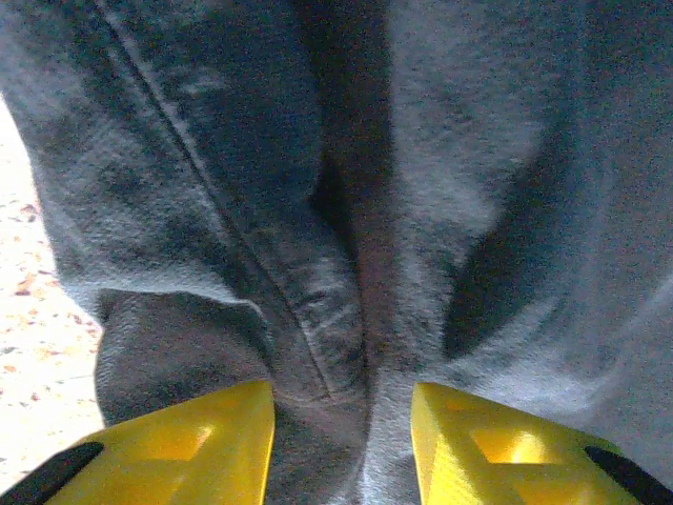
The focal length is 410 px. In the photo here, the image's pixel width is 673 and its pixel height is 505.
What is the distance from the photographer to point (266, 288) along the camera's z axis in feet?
0.261

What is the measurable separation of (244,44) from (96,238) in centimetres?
4.1

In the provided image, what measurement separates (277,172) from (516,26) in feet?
0.150

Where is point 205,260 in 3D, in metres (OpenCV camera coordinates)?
(-0.024, 0.002, 0.074)

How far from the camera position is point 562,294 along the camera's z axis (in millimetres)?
90

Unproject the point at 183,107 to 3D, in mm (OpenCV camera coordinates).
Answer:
(-23, -22, 62)

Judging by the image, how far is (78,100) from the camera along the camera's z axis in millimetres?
61

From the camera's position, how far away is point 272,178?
0.071 metres

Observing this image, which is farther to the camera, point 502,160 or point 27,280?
point 27,280

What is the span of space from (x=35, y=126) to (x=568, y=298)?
0.108 metres

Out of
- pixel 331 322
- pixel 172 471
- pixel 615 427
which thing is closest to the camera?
pixel 172 471

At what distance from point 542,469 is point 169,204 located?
0.070 metres

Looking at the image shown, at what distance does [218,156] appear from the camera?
0.217 ft

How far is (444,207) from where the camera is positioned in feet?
0.269

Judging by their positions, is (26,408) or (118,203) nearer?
(118,203)

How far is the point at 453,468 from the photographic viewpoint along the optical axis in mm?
63

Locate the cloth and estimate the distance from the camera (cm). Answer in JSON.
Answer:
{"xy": [158, 342], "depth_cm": 8.9}

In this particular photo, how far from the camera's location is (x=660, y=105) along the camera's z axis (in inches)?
3.48
